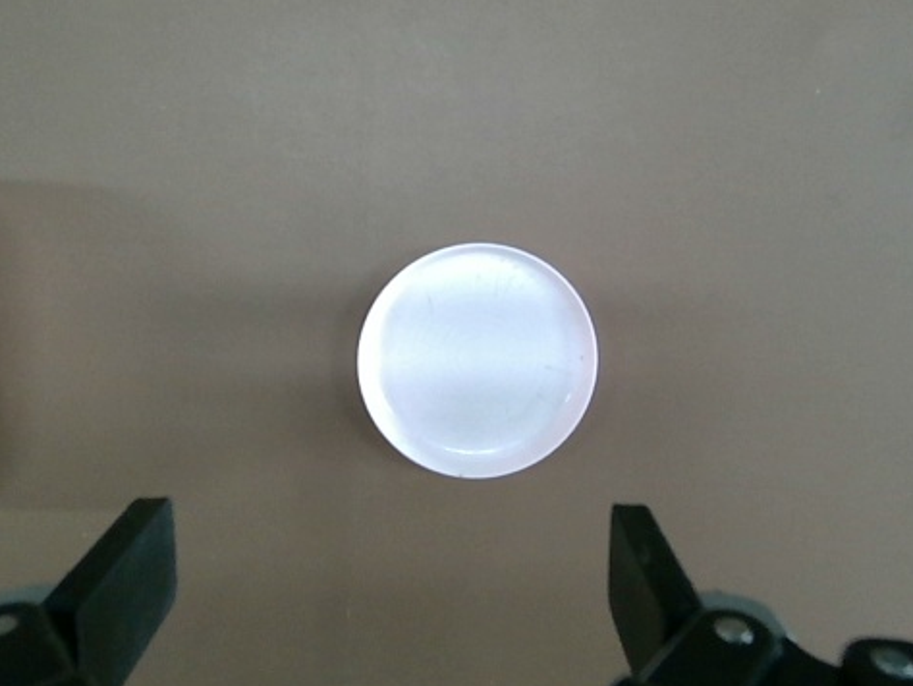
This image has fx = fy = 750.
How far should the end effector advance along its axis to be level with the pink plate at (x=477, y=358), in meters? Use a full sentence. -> Along where the gripper points, the separation between its tips and the pink plate at (x=477, y=358) is 0.423 m.
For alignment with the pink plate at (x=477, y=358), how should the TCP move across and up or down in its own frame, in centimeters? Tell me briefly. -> Go 3.8 cm to the right and 7.5 cm down.
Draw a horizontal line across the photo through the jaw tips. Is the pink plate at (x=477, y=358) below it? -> No.
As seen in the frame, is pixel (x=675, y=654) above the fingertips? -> No.
